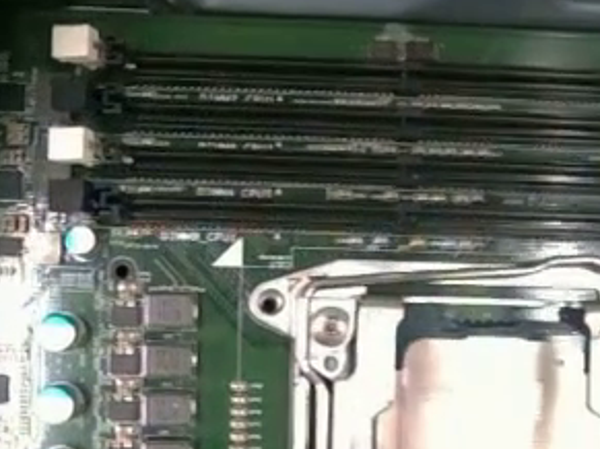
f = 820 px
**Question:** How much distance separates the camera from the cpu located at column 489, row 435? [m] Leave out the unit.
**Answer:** 0.17

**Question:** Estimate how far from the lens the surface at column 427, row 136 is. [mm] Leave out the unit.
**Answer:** 185

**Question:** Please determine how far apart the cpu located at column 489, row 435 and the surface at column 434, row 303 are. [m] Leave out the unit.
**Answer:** 0.03

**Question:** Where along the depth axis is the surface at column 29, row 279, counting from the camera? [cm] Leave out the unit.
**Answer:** 18

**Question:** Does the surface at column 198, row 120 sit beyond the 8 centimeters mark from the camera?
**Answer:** yes

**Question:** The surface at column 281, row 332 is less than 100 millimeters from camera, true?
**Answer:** no

